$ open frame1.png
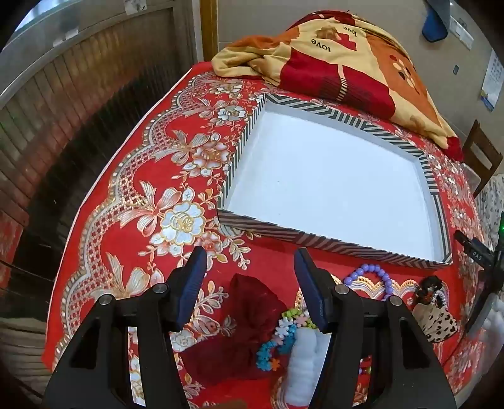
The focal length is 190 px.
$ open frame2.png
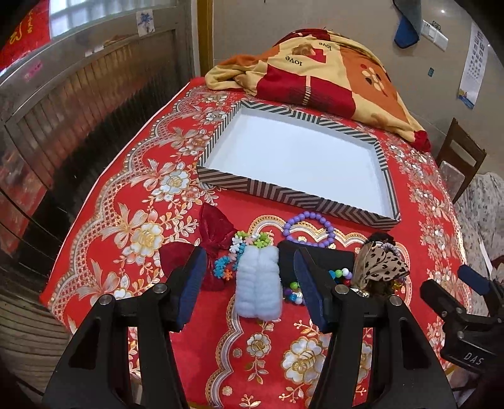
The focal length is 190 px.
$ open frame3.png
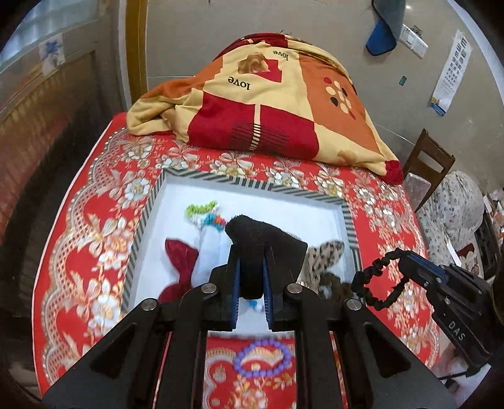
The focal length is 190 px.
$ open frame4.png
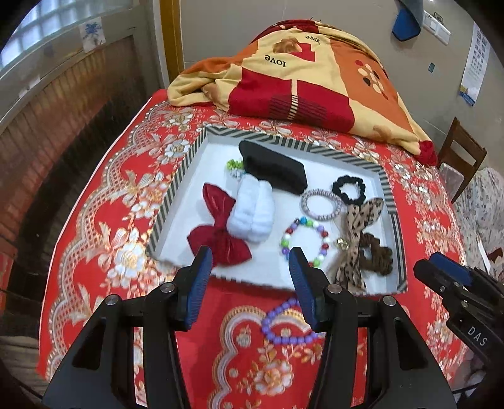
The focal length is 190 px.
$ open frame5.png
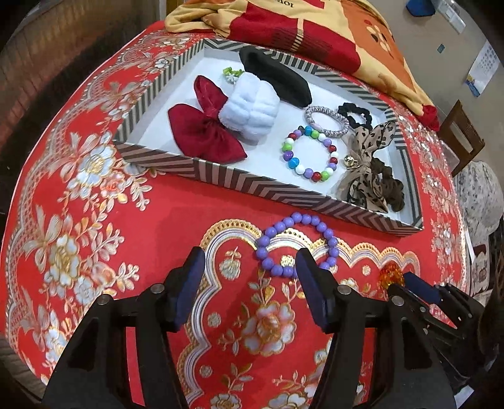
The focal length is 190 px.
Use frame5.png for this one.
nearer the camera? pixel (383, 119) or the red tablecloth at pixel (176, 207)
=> the red tablecloth at pixel (176, 207)
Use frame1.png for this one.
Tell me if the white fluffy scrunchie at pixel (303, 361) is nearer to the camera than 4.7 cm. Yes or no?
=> no
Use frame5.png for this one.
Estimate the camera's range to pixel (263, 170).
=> 18.0 cm
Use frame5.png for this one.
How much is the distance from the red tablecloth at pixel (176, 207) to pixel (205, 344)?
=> 11.5 cm
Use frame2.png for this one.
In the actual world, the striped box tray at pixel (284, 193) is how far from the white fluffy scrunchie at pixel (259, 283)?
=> 12.7 cm
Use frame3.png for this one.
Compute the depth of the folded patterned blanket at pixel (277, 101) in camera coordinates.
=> 39.6 cm
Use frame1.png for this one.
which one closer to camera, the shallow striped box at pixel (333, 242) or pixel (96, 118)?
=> the shallow striped box at pixel (333, 242)
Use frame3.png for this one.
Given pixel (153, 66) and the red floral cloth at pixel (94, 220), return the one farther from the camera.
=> pixel (153, 66)
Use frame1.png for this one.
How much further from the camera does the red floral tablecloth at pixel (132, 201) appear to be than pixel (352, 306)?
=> 15.0 cm
